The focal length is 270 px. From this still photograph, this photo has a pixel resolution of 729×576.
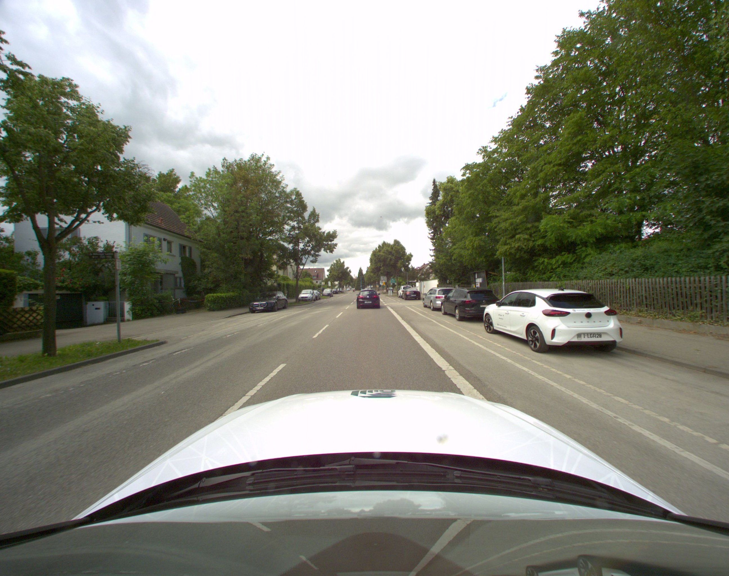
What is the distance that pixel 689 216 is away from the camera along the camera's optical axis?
7.67m

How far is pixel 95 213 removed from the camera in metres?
7.22

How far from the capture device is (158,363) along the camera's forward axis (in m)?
6.08

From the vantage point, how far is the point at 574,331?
5.77 metres

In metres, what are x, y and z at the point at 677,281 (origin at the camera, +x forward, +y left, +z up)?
(7.58, -8.54, 0.15)

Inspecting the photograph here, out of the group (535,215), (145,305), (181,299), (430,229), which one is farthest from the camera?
(430,229)

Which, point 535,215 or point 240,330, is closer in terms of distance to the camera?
point 240,330

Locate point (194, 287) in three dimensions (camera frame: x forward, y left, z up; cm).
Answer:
(2556, 1641, -11)

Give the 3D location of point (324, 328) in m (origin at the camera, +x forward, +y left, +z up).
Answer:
(10.39, 1.71, -1.60)

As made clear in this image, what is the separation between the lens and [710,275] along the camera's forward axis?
6.84 meters

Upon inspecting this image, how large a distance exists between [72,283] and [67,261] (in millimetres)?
4135

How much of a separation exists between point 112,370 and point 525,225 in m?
16.8

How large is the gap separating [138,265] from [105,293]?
14.2ft

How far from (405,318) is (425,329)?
3.57 meters

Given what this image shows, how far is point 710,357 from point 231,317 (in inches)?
769

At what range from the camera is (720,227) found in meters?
6.83

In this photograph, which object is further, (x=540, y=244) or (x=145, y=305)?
(x=145, y=305)

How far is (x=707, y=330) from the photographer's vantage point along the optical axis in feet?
22.4

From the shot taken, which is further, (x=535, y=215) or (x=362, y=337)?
(x=535, y=215)

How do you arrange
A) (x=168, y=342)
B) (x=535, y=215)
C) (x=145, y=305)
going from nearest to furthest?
(x=168, y=342) < (x=535, y=215) < (x=145, y=305)

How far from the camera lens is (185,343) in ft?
28.2

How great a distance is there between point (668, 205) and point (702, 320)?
17.5ft

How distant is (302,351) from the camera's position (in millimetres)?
6767
